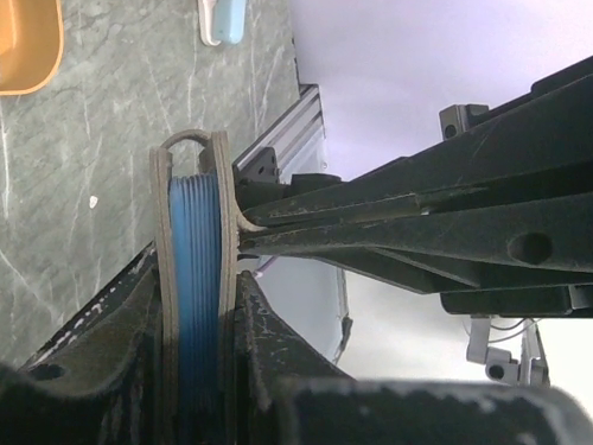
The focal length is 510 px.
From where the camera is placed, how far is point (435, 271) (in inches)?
6.69

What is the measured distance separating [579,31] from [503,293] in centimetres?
60.7

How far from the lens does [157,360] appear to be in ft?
0.260

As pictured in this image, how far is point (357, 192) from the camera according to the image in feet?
0.499

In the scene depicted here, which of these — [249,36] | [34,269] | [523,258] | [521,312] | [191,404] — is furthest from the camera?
[249,36]

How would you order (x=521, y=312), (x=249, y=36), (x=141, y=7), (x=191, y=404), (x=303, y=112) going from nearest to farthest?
1. (x=191, y=404)
2. (x=521, y=312)
3. (x=141, y=7)
4. (x=249, y=36)
5. (x=303, y=112)

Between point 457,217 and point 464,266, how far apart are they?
0.105 feet

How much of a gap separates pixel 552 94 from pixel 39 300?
351mm

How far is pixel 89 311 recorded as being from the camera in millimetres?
410

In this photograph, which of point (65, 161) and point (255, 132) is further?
point (255, 132)

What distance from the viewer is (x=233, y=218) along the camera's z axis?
4.35 inches

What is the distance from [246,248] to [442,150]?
0.064 m

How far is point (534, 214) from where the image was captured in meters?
0.136

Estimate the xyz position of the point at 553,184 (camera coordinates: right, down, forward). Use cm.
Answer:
(6.5, -1.0, 13.9)

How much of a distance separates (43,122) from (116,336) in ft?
1.027

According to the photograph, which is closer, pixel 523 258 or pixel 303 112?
pixel 523 258

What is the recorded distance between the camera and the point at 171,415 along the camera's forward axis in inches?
3.87

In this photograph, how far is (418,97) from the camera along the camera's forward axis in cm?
76.9

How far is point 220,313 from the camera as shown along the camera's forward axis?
0.109m

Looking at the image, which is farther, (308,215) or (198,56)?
(198,56)

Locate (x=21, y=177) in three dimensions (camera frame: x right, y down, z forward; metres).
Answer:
(-0.191, -0.031, 0.334)

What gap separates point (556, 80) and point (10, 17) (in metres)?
0.310

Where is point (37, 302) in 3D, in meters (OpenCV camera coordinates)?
(-0.192, 0.059, 0.360)
